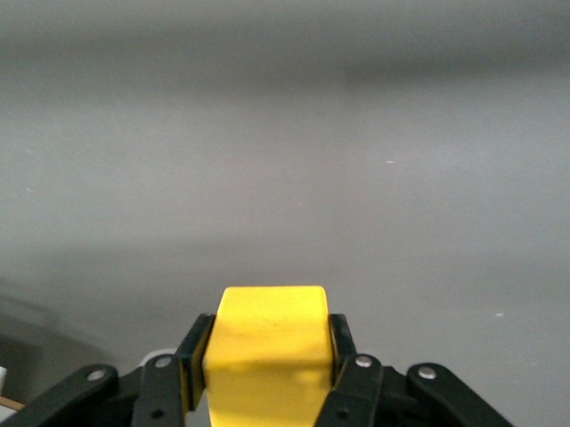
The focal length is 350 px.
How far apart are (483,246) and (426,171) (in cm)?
12.7

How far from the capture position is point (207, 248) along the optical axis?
48.2cm

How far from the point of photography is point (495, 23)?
411 millimetres

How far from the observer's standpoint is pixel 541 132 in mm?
424

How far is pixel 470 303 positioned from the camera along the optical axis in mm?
464

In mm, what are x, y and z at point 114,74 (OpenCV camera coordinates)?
(-231, -188, 456)

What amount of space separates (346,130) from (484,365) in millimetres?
378

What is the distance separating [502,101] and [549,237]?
185 millimetres

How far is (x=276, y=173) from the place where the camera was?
1.503 feet

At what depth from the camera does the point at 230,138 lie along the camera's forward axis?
1.497 ft

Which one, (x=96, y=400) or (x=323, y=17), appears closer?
(x=96, y=400)

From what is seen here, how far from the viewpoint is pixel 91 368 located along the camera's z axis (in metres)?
0.109

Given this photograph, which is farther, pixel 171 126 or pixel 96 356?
pixel 96 356

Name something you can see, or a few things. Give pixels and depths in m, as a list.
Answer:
- block (266, 329): 0.149 m

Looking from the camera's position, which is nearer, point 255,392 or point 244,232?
point 255,392

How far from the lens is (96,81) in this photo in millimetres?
459

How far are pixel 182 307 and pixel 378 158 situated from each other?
1.134 ft

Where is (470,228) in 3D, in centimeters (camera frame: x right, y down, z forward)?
(24.0, 1.7, 44.9)
